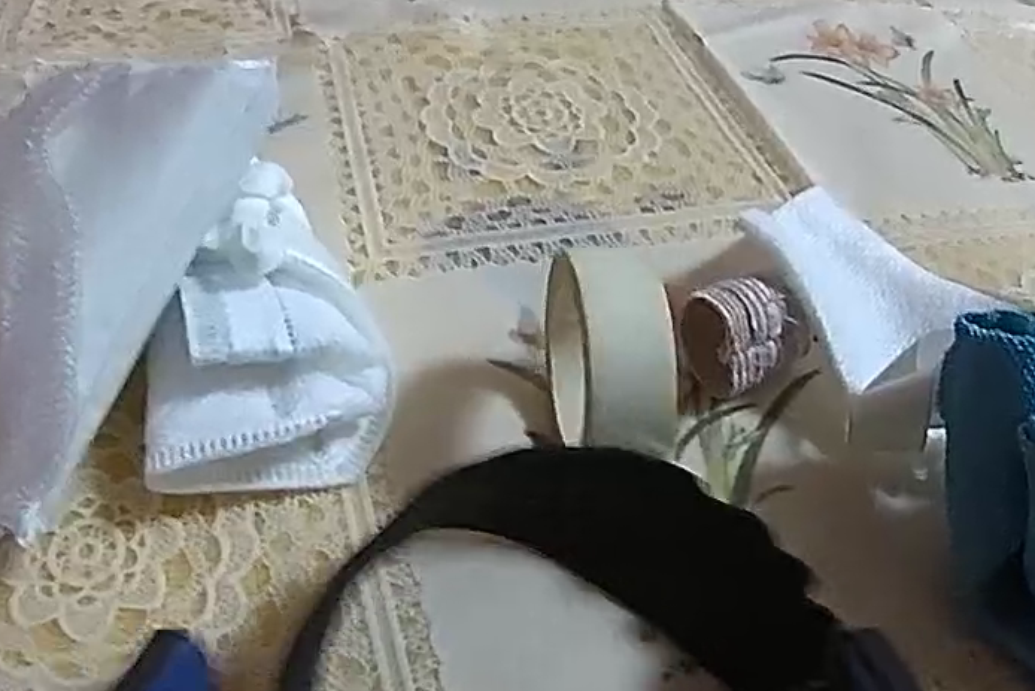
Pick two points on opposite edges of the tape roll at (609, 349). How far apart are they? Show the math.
Real size: about 2.9 cm
Edge pixels: (602, 247), (617, 447)
Apparent size = sqrt((617 - 602)^2 + (447 - 247)^2) = 201 px
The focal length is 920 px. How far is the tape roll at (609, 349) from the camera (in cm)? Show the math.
Distance from the camera = focal length * real size / apparent size = 920 * 2.9 / 201 = 13.3 cm
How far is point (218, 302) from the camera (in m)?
0.135
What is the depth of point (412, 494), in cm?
14.7
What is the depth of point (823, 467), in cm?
15.6
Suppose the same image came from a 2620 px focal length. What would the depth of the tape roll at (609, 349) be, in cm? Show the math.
Distance from the camera = focal length * real size / apparent size = 2620 * 2.9 / 201 = 37.8 cm
